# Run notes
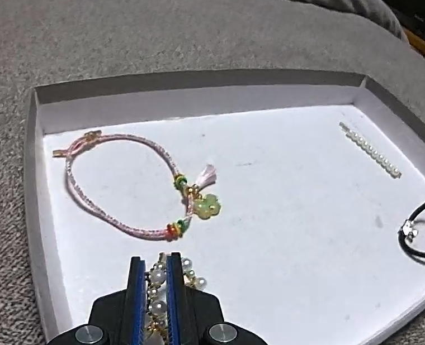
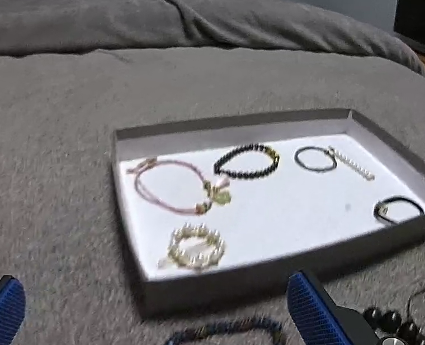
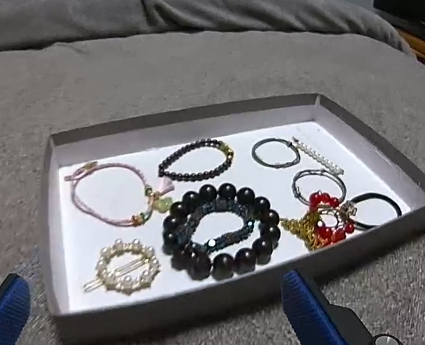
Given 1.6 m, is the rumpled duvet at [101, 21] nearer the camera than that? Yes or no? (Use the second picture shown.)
yes
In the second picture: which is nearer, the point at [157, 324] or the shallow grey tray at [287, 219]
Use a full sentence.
Weighing the point at [157, 324] against the shallow grey tray at [287, 219] for camera distance, the nearer is the point at [157, 324].
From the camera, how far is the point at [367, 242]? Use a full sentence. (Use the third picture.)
In camera coordinates, the point at [367, 242] has a depth of 0.21 m.
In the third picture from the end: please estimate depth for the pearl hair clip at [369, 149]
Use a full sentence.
The depth of the pearl hair clip at [369, 149] is 0.27 m.
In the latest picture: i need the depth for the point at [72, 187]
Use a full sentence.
The depth of the point at [72, 187] is 0.27 m.
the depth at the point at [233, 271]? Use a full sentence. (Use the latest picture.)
The point at [233, 271] appears at a camera distance of 0.21 m.
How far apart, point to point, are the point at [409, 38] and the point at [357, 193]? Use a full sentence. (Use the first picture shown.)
The point at [409, 38] and the point at [357, 193] sit about 1.34 m from each other.
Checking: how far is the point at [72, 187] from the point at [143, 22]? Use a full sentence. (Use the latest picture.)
The real-world distance between the point at [72, 187] and the point at [143, 22] is approximately 0.52 m.
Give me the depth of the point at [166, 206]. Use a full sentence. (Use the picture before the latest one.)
Along the camera's viewing axis, the point at [166, 206] is 0.28 m out.
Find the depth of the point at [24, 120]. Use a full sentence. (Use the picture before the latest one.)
From where the picture was taken, the point at [24, 120] is about 0.39 m away.
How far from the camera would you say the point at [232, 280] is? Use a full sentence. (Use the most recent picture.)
The point at [232, 280] is at a depth of 0.17 m.
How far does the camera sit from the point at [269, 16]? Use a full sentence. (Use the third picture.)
The range from the camera to the point at [269, 16] is 0.75 m.
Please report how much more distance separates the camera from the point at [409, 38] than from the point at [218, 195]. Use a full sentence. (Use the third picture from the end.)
Relative to the camera, the point at [409, 38] is deeper than the point at [218, 195] by 1.00 m.
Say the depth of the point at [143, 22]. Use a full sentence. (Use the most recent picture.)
The camera sees the point at [143, 22] at a depth of 0.67 m.
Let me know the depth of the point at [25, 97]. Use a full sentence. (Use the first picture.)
The distance from the camera to the point at [25, 97] is 0.22 m.
